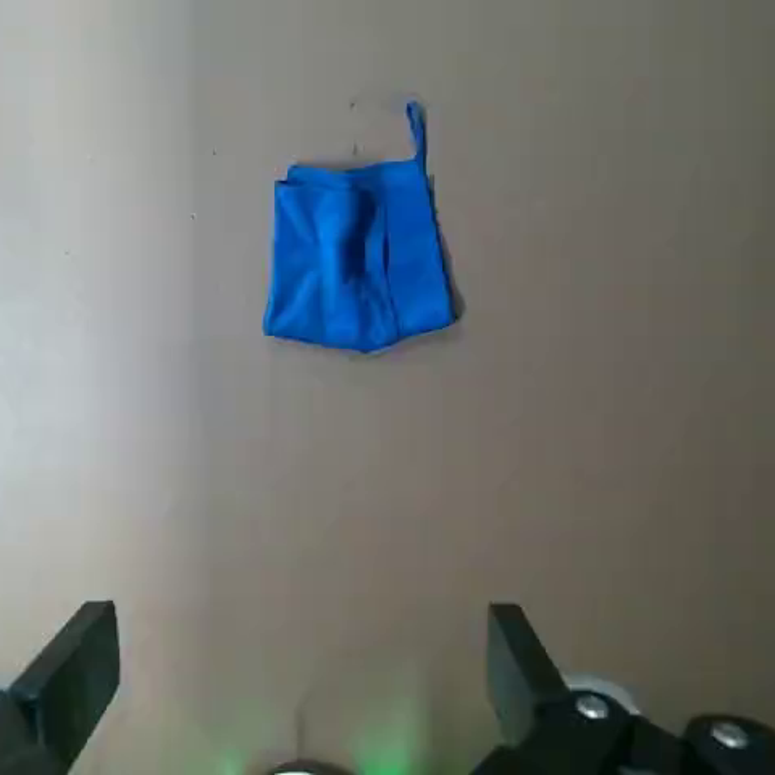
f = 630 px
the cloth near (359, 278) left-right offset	right 0.02 m
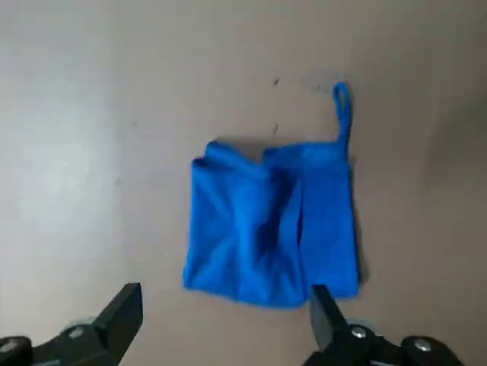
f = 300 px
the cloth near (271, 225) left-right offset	right 0.03 m
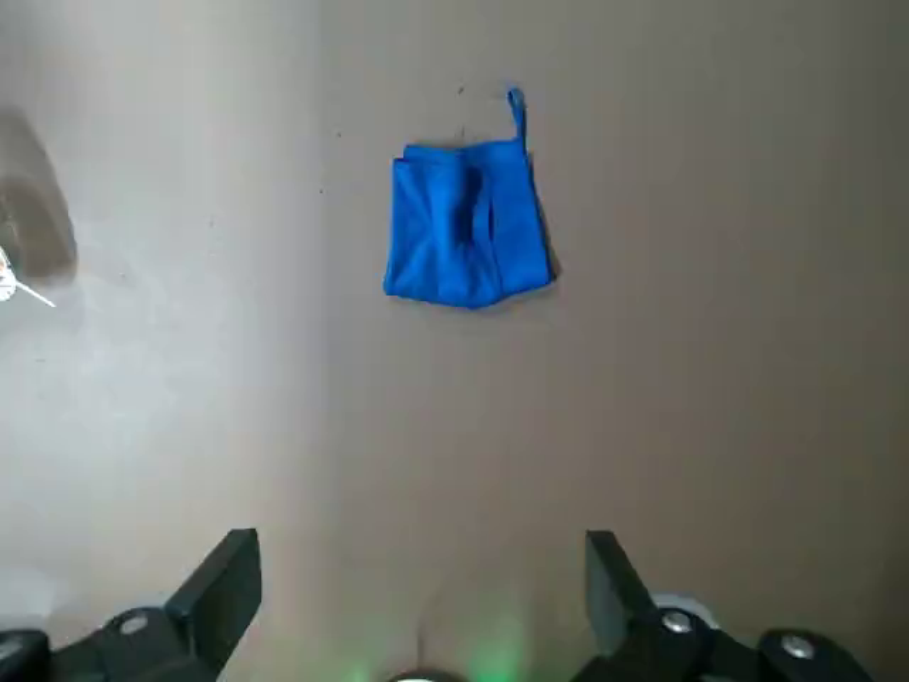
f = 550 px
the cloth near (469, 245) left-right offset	right 0.02 m
